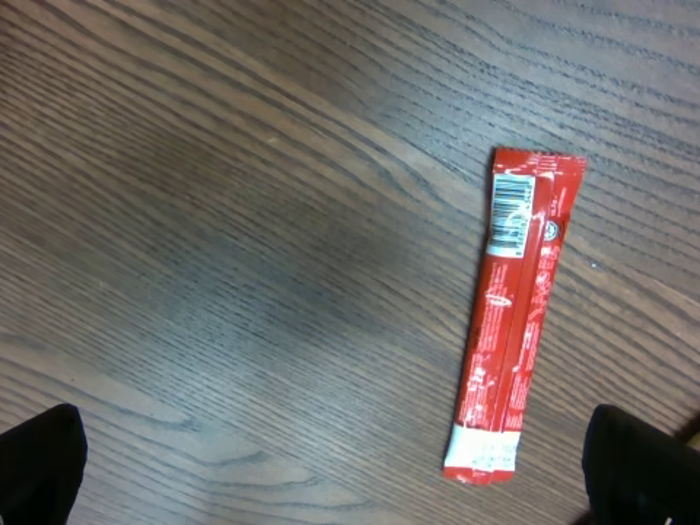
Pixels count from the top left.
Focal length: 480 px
Prompt: i need the depth for the spot at column 105, row 258
Response: 0.207 meters.

Prompt: So how far away from us is the spot at column 6, row 441 in this picture?
Response: 0.075 meters.

Prompt: What's the range from the camera to the spot at column 216, row 21?
Response: 0.178 meters.

Prompt: Do you think the spot at column 306, row 290 or the spot at column 286, row 486 is closer to the camera?
Response: The spot at column 306, row 290.

Prompt: Camera-to-spot at column 576, row 277 range?
Response: 0.209 meters.

Prompt: Measure the spot at column 216, row 21 to the spot at column 6, row 441, straight line.
Response: 0.160 meters.

Prompt: Is the spot at column 673, row 239 less than 0.4 meters out from the lens? Answer yes or no.
Response: Yes.

